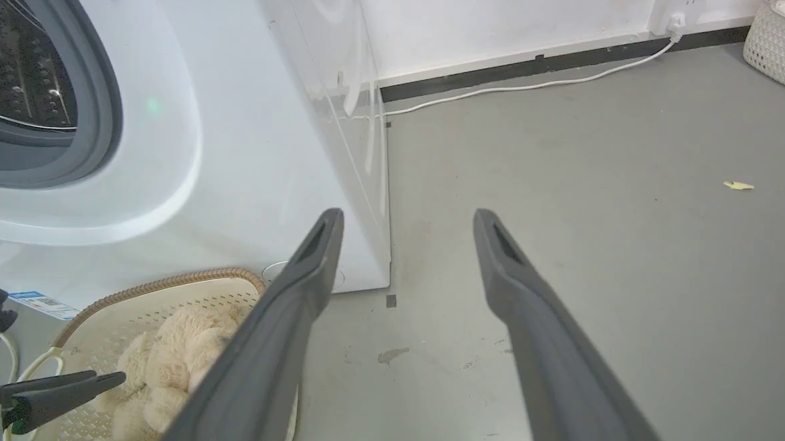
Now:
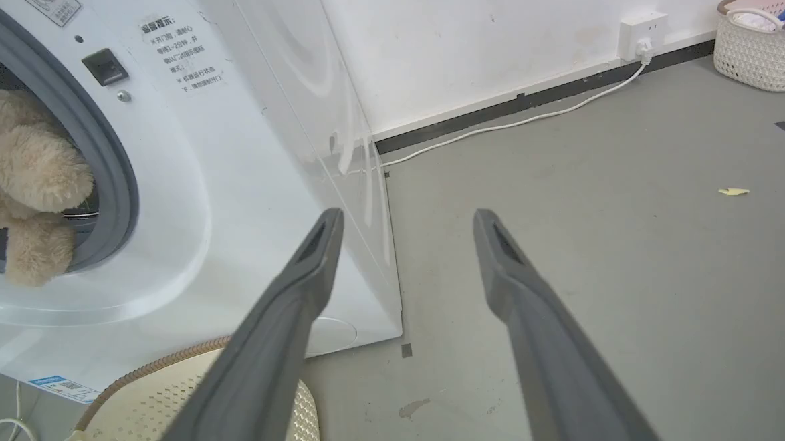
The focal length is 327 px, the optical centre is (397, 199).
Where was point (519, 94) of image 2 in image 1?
[538, 55]
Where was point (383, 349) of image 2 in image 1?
[369, 297]
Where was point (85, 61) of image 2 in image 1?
out of view
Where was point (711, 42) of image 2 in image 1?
[745, 28]
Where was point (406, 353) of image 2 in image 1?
[390, 304]
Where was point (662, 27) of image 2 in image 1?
[700, 4]
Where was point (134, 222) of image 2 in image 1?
[118, 138]
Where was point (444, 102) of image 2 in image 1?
[458, 53]
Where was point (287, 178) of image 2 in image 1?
[290, 109]
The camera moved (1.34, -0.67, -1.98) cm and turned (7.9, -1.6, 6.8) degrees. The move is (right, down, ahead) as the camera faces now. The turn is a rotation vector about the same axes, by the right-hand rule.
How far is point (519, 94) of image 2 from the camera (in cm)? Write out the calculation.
In image 1: (538, 55)
Lens distortion: small
With the camera's turn undone = (538, 55) rotated by (-7.9, 1.6, -6.8) degrees = (526, 89)
Disparity in x = 526 - 519 = 7 px, too small to triangulate
Estimated depth ≈ 81.6 cm
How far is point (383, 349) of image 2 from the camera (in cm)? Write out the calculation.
In image 1: (369, 297)
Lens distortion: small
With the camera's turn undone = (369, 297) rotated by (-7.9, 1.6, -6.8) degrees = (392, 351)
Disparity in x = 392 - 383 = 9 px, too small to triangulate
Estimated depth ≈ 52.1 cm
